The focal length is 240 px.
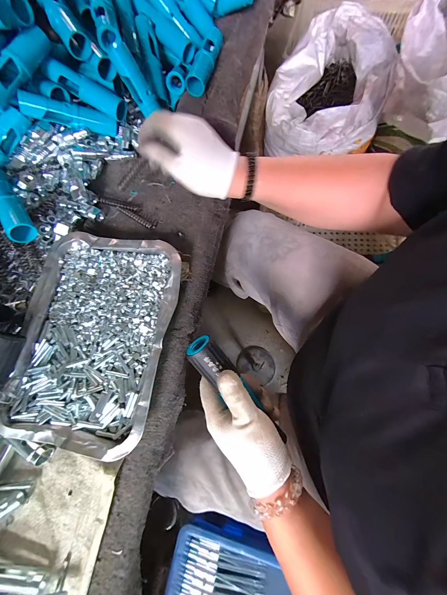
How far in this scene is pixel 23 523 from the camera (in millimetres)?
263

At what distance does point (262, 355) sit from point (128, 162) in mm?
675

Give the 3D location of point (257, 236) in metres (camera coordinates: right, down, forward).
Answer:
(0.065, -0.119, 0.464)

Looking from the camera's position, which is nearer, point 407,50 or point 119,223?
point 119,223

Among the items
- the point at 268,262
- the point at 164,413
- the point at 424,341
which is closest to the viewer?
the point at 424,341

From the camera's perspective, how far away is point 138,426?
9.98 inches

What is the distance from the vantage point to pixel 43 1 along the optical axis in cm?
32.3

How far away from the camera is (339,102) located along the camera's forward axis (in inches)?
32.42

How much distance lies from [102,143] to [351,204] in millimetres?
399

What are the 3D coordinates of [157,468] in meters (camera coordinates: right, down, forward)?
(-0.074, 0.192, 0.271)

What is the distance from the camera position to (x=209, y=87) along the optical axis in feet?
1.236

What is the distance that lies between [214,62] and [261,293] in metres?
0.404

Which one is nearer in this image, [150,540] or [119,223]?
[119,223]

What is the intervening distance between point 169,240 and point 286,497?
32.7cm

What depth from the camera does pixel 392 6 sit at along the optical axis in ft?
3.359

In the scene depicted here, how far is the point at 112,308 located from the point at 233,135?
31.0cm

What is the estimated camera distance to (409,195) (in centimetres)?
25.5

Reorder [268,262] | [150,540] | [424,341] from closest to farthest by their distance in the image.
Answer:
[424,341] → [268,262] → [150,540]

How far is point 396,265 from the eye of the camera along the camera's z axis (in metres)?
0.227

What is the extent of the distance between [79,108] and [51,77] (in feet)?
0.192

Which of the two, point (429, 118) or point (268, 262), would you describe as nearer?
point (268, 262)

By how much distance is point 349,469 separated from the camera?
19.0 centimetres

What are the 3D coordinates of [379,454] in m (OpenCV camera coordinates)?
(0.114, 0.115, 0.177)
